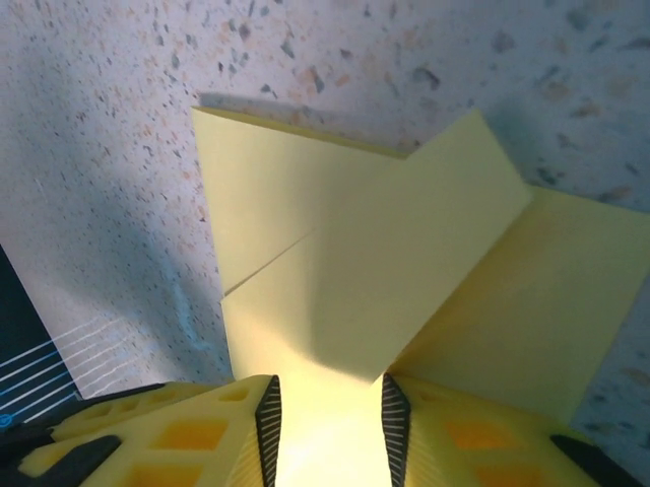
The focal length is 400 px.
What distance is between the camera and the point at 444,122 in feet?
0.196

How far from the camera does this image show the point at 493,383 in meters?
0.072

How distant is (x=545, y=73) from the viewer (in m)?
0.049

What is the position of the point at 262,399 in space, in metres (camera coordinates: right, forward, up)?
(-0.012, 0.076, -0.029)

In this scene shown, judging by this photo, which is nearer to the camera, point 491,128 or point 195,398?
point 491,128

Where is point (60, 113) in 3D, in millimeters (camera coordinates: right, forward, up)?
(-114, 168, 58)

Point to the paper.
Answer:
(386,255)

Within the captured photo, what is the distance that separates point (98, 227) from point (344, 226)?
0.166 meters

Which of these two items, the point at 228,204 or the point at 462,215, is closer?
the point at 462,215

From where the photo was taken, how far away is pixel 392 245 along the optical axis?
0.073m

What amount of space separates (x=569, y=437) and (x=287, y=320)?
0.066m

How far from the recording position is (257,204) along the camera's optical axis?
0.320 feet

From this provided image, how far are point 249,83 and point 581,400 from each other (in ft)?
0.279

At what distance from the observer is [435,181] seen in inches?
2.49

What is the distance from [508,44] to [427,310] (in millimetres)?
45

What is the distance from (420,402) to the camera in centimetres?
7.4

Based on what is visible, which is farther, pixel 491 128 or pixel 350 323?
pixel 350 323

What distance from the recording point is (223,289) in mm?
129
